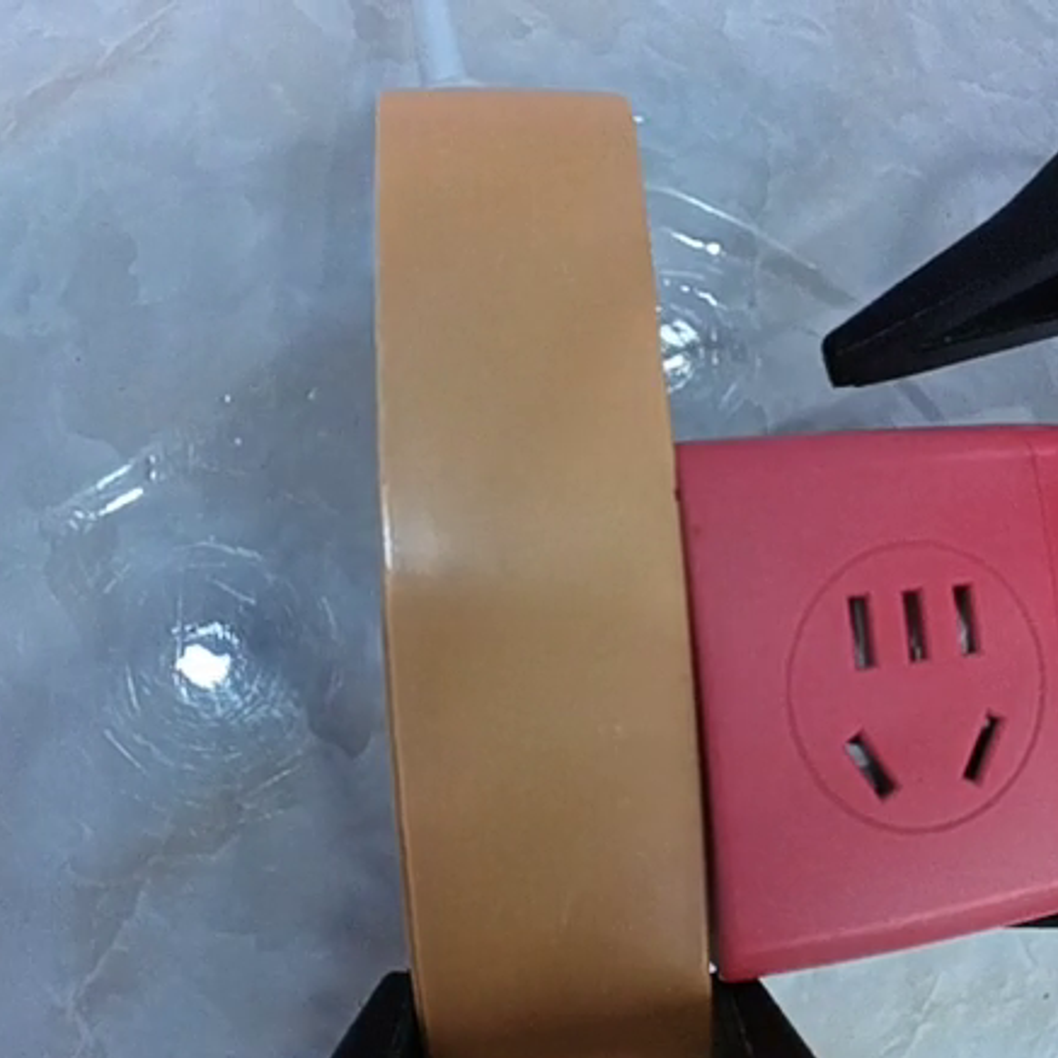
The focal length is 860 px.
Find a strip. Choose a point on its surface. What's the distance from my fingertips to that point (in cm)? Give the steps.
Where the fingertips would meet: pixel (567, 1005), depth ≈ 9.4 cm
Strip: pixel (541, 683), depth ≈ 8.3 cm
Ahead = object depth − fingertip depth = 8.3 − 9.4 = -1.1 cm
Right of the fingertips ≈ -0.3 cm
Down from the fingertips ≈ -4.1 cm
Total distance = √(ahead² + right² + down²) = √((-1.1)² + (-0.3)² + (-4.1)²) = 4.3 cm
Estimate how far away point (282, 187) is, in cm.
14.2
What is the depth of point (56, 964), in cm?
11.3
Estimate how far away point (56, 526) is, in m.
0.12
